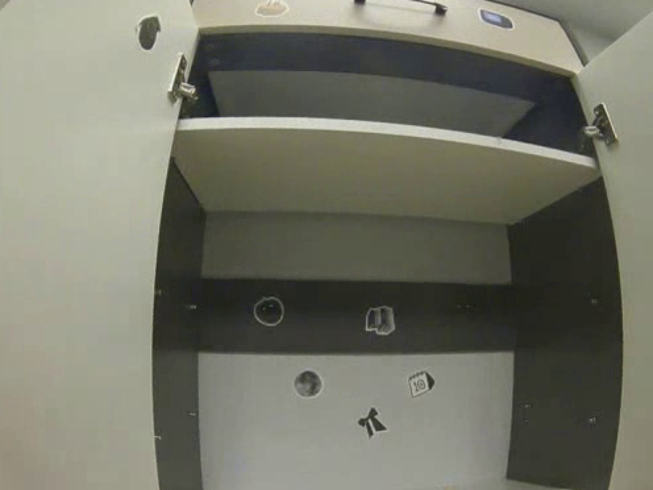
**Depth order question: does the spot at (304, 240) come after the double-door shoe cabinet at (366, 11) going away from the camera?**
yes

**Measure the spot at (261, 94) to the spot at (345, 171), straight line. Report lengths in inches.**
about 7.6 in

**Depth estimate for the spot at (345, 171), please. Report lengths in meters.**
about 0.469 m

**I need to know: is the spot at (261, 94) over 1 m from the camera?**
no

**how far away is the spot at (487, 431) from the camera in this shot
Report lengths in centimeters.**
about 56.9 cm

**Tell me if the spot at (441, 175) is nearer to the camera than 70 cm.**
yes

